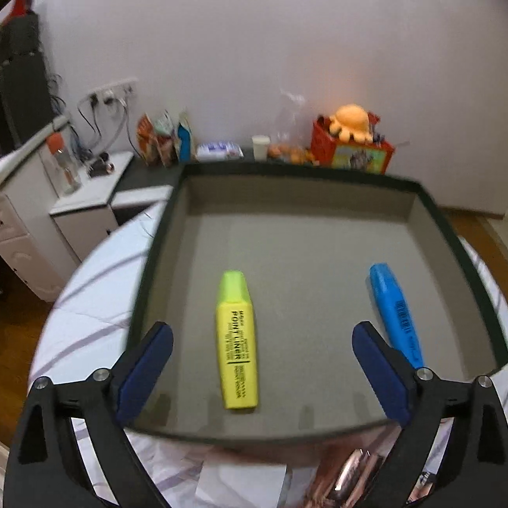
Question: Is it wrong to say that the yellow highlighter seen at column 234, row 309 sits left of the blue highlighter seen at column 390, row 300 from the camera's point of view?
Answer: no

Question: If we keep only the pixel columns to the left of the yellow highlighter seen at column 234, row 309's center, is the blue highlighter seen at column 390, row 300's center kept?
Answer: no

